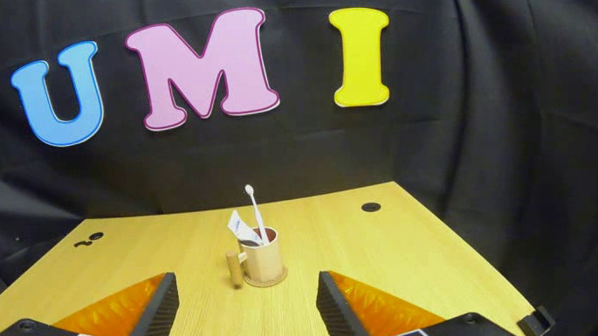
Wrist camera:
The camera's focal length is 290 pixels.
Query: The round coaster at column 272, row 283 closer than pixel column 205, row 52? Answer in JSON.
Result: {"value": true}
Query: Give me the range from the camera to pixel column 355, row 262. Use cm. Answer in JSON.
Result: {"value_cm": 56.5}
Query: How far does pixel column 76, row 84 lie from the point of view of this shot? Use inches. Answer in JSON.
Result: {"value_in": 21.8}
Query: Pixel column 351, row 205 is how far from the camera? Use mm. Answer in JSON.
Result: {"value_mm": 809}
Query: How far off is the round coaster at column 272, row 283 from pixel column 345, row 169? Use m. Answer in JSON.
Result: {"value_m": 0.464}
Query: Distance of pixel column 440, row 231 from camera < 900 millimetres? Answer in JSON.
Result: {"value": true}
